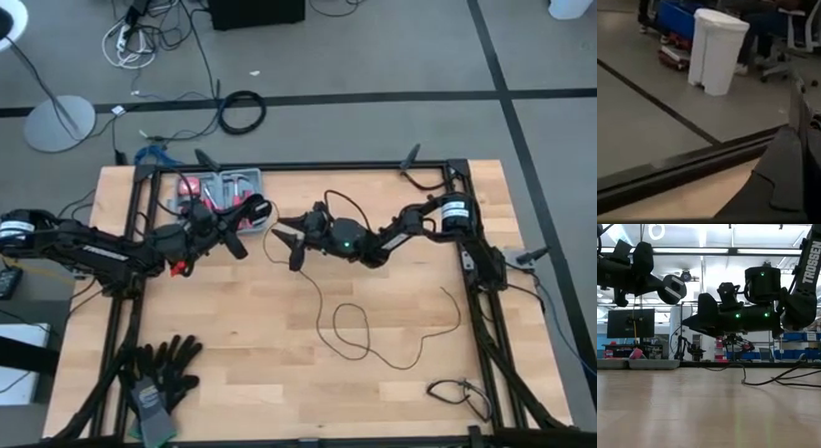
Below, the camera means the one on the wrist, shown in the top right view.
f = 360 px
For the spot at pixel (719, 88) and the spot at pixel (670, 179), which is farther from the camera? Tell me briefly.
Answer:
The spot at pixel (719, 88), by depth.
Which is closest to the camera between the spot at pixel (667, 35) and the spot at pixel (797, 154)? Tell me briefly.
Answer:
It looks like the spot at pixel (797, 154) is nearer.
How long would a straight line from the spot at pixel (667, 35) to the spot at pixel (657, 211) be? Tell me briefly.
Answer:
Somewhere around 11.1 feet.
